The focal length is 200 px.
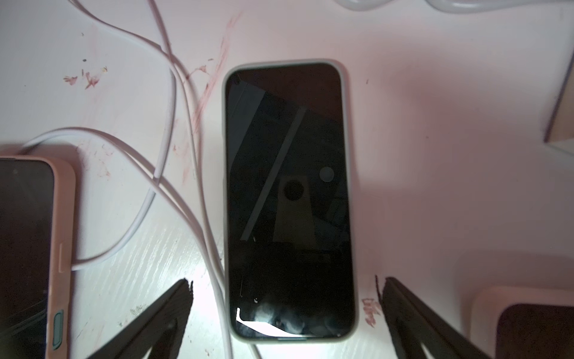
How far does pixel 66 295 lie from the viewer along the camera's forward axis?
12.8 centimetres

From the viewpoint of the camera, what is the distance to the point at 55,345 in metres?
0.12

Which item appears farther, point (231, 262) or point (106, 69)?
point (106, 69)

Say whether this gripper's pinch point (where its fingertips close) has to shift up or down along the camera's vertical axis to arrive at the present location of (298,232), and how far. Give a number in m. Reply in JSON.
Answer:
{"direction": "up", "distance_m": 0.020}

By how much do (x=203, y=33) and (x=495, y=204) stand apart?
209 mm

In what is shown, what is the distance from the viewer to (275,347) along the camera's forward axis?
4.79 inches

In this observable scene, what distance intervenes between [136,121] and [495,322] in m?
0.23

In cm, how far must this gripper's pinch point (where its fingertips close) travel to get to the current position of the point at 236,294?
3.6

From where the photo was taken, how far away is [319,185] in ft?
0.39

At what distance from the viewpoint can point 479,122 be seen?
0.12 metres

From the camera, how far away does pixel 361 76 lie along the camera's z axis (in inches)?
5.03

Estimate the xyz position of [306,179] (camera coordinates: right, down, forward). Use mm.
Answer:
(14, 1, 120)

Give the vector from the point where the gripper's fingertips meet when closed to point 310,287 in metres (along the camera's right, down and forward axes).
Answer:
(0.015, 0.008, 0.020)

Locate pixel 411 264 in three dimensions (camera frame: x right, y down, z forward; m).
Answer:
(0.076, 0.049, 0.120)

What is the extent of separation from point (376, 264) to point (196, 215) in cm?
11.5

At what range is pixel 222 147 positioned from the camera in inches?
5.13

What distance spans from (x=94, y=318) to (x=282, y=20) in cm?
21.8

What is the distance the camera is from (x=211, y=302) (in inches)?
4.93

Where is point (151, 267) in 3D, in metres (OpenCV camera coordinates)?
(-0.084, 0.054, 0.129)

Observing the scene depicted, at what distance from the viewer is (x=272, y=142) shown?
12.2cm

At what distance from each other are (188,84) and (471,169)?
0.606 feet

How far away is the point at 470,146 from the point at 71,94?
0.26 meters

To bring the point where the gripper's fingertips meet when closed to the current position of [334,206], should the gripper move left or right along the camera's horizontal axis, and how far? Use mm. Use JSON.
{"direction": "right", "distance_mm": 29}
